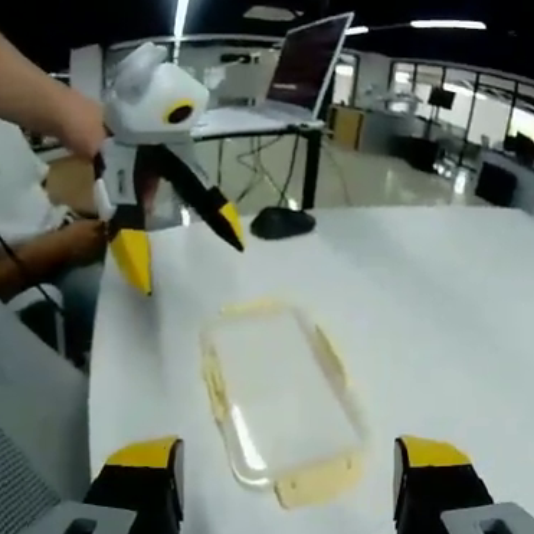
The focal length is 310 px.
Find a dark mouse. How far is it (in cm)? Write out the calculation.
Pixel: (275, 222)
Opposite edges: (252, 223), (314, 223)
Span in pixels = 314 − 252 = 62 px
Real span ≈ 9.7 cm
Depth = focal length × real span / span in pixels = 310 × 9.7 / 62 = 48.5 cm
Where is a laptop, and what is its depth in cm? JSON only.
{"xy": [311, 49], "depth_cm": 49.1}
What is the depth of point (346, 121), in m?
4.259
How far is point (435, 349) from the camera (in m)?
0.298
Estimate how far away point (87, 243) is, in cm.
55.4
